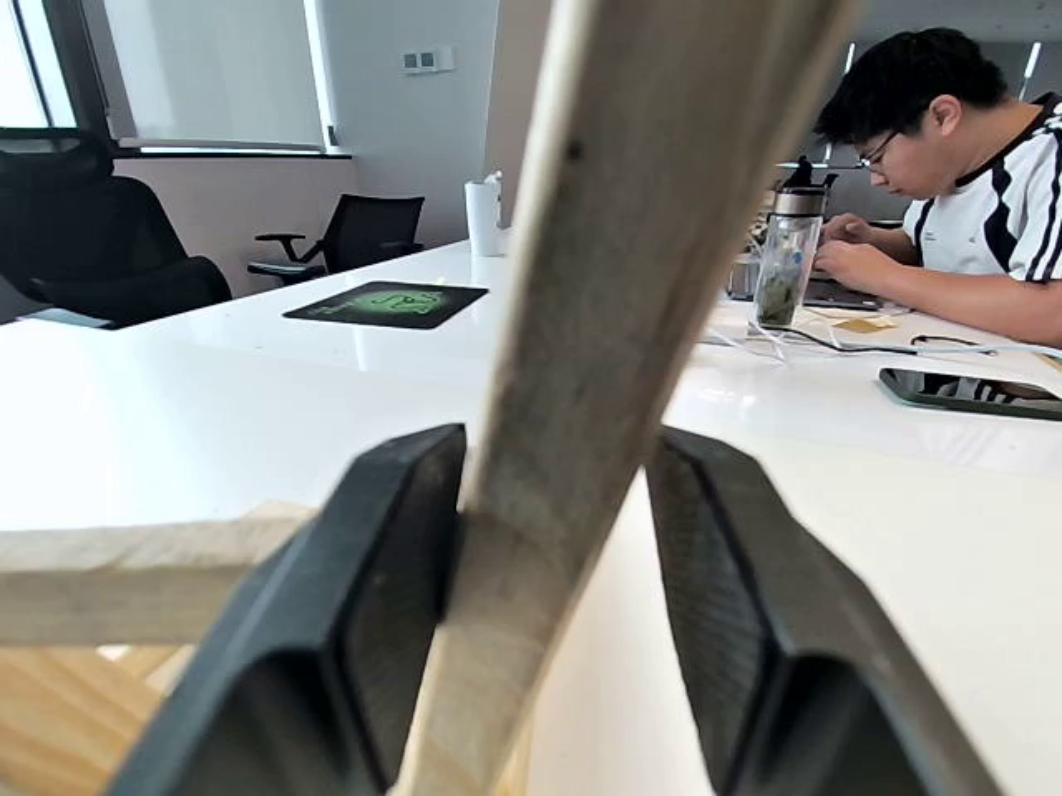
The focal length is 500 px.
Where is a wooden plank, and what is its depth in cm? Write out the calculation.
Pixel: (153, 584)
Opposite edges: (151, 525), (162, 644)
Apparent size = √((162 − 151)² + (644 − 525)²) = 120 px
Physical size ≈ 2.1 cm
Depth = focal length × physical size ÷ apparent size = 500 × 2.1 ÷ 120 = 8.8 cm
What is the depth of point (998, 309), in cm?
68.2
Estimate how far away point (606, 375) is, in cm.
6.5
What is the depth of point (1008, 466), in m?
0.380
